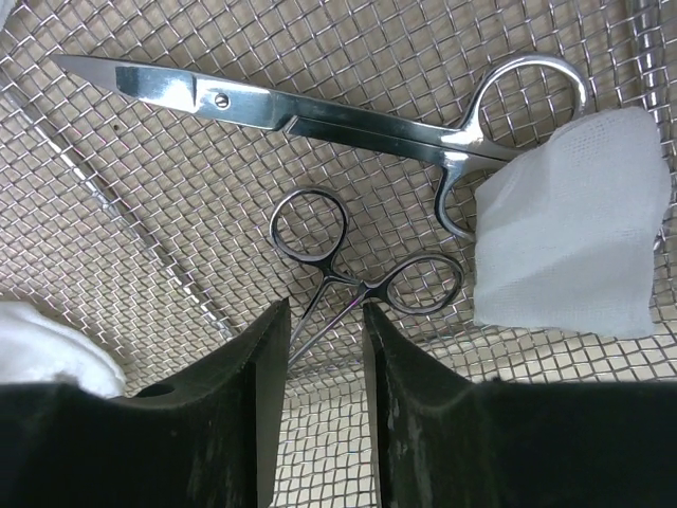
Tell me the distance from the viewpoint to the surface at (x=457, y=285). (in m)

0.141 m

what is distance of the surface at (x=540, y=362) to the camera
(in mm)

160 mm

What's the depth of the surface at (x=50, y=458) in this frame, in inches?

1.3 in

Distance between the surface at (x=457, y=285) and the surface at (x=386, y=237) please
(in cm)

3.0 cm

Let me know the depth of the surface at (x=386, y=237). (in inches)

5.3 in

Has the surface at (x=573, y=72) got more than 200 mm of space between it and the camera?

No

